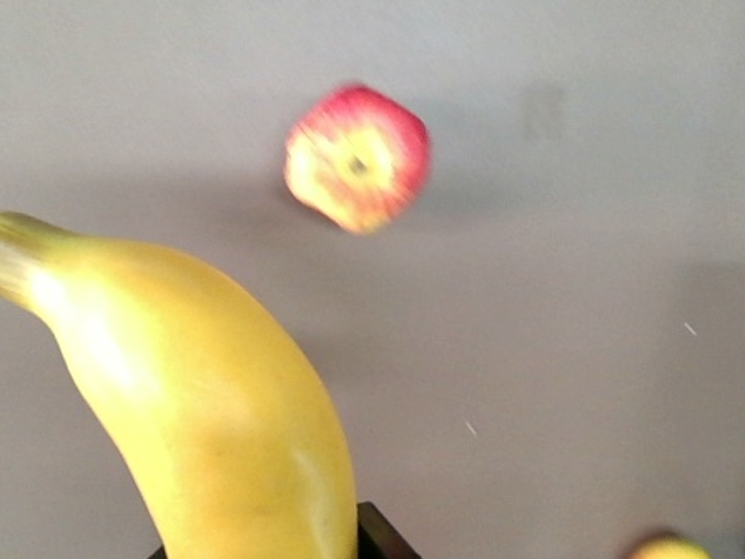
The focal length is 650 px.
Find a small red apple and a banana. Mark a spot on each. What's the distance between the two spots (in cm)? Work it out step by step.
Small red apple: pixel (358, 150), depth ~ 29.5 cm
Banana: pixel (212, 403), depth ~ 10.8 cm
Gap across the image ~ 8.8 cm
Depth gap = 29.5 - 10.8 = 18.7 cm
Straight-line distance = sqrt(gap across the image**2 + depth gap**2) = sqrt(8.8**2 + 18.7**2) = 20.7 cm
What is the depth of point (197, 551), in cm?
11.1
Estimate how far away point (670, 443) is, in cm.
41.0
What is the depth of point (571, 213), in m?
0.36
